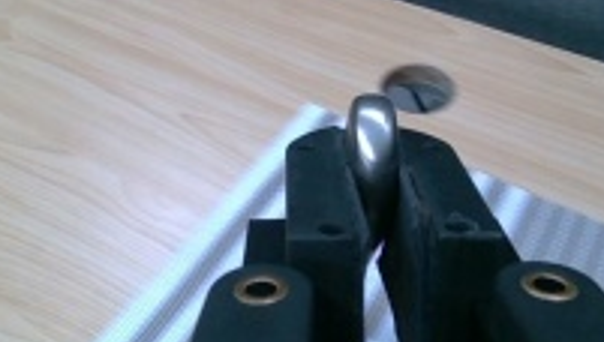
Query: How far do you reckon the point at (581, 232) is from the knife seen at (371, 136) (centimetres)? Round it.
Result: 30
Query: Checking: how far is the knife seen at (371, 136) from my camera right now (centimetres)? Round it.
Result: 10
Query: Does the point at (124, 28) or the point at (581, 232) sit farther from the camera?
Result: point at (124, 28)
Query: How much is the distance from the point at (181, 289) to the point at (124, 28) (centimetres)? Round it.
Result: 24
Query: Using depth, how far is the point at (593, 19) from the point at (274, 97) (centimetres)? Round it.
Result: 130
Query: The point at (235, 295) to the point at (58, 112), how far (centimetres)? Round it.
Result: 41
